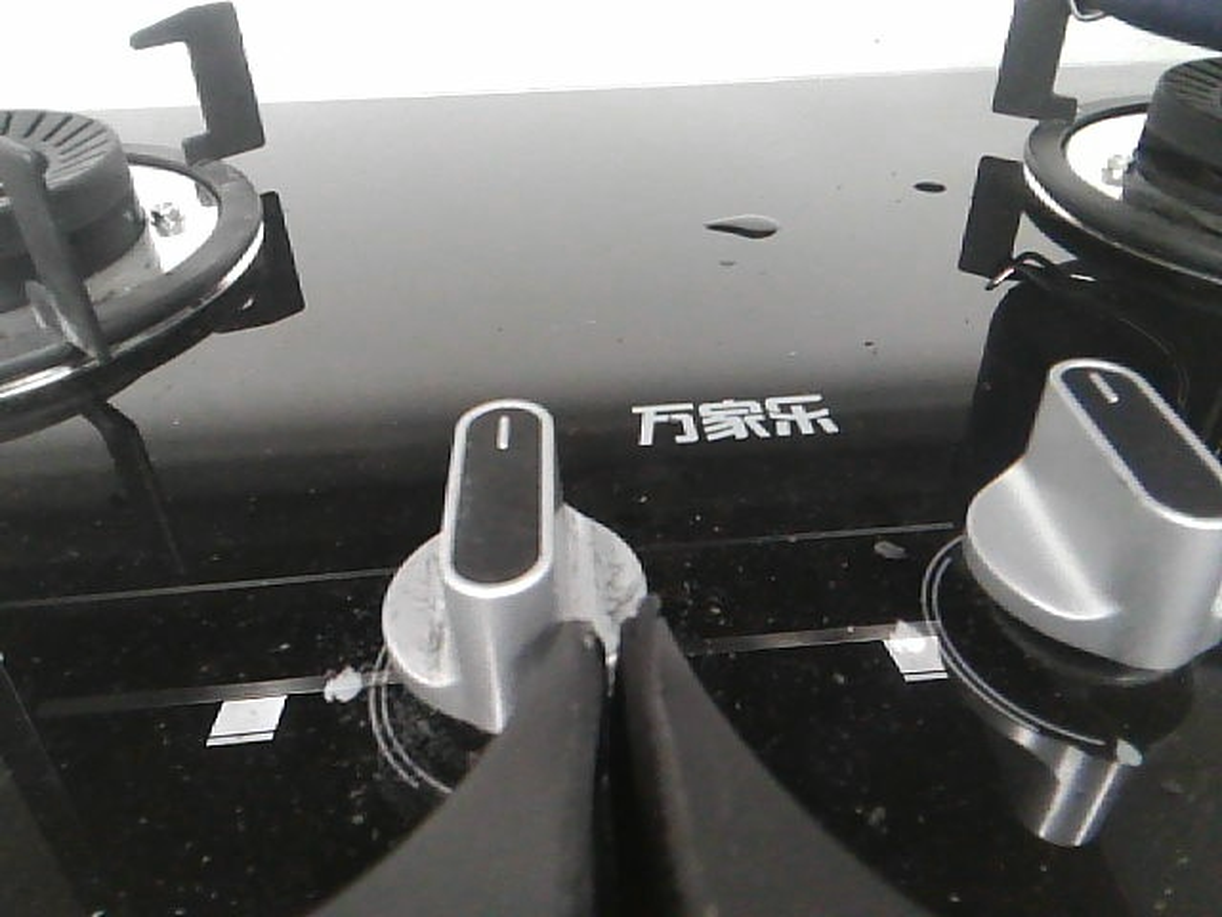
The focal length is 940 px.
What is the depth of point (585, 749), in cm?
7.4
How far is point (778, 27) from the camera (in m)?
0.523
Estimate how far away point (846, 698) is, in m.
0.157
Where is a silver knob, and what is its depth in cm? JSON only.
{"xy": [1093, 539], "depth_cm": 14.5}
